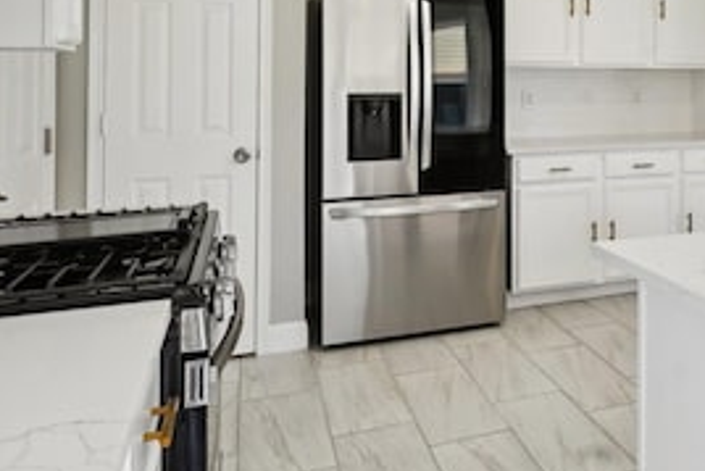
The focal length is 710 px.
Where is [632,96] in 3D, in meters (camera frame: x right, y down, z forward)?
(1.86, -0.92, 4.40)

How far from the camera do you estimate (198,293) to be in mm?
1396

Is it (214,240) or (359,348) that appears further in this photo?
(359,348)

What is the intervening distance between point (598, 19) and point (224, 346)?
3211 mm

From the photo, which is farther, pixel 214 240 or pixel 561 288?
pixel 561 288

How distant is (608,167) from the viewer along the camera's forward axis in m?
3.76

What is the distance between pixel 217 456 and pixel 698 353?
1762 mm

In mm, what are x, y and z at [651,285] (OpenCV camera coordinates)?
(572, 99, 1307)

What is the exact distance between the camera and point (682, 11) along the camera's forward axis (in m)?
3.95

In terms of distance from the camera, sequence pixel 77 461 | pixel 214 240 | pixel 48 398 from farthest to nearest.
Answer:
pixel 214 240 > pixel 48 398 > pixel 77 461

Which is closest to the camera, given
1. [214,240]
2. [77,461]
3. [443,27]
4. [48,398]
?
[77,461]

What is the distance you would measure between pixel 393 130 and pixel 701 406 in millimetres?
2301

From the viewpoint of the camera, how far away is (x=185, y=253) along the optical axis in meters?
1.62

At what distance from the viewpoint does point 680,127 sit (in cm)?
448

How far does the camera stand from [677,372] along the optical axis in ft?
4.31

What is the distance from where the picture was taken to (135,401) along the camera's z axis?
3.26 feet

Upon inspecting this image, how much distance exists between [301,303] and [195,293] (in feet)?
7.11

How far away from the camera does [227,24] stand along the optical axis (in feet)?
10.8

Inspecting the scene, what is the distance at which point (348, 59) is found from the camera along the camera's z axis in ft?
10.8

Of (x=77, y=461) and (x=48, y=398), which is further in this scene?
(x=48, y=398)

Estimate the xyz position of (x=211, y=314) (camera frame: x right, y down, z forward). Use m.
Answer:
(-0.24, 0.13, 1.46)

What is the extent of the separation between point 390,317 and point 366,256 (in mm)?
315

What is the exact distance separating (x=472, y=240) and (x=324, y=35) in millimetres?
1210
